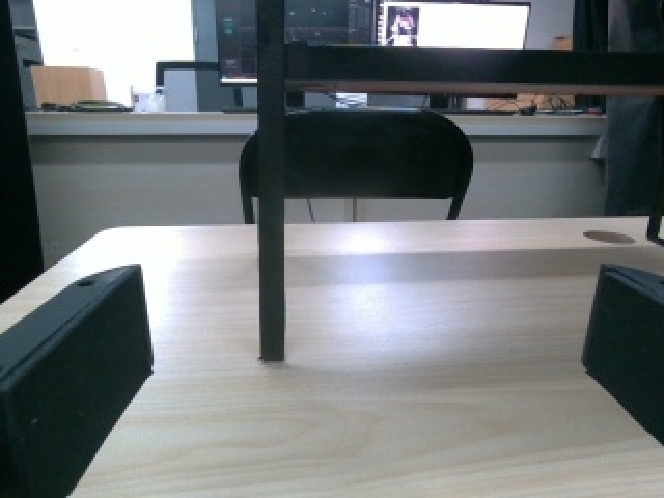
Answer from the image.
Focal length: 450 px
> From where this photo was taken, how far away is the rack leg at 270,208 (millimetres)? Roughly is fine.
249 millimetres
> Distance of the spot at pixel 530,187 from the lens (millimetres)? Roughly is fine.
1650 millimetres
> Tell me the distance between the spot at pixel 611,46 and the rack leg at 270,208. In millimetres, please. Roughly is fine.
1600 millimetres
